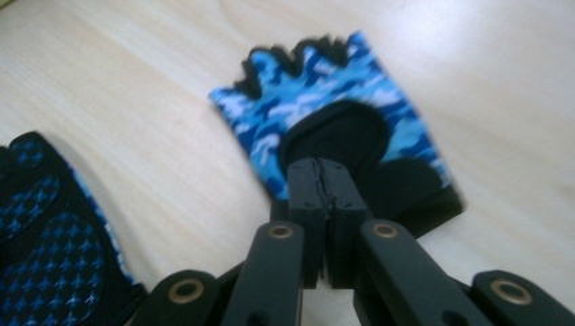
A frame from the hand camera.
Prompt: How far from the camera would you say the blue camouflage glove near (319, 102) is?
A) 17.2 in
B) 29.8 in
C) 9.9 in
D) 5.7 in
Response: D

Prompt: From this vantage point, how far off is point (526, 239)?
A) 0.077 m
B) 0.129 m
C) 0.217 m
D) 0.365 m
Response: B

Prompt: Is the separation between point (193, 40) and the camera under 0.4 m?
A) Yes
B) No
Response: A

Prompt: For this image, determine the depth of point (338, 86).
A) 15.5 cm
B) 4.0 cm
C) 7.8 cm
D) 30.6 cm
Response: A

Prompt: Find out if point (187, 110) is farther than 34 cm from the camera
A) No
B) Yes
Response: A

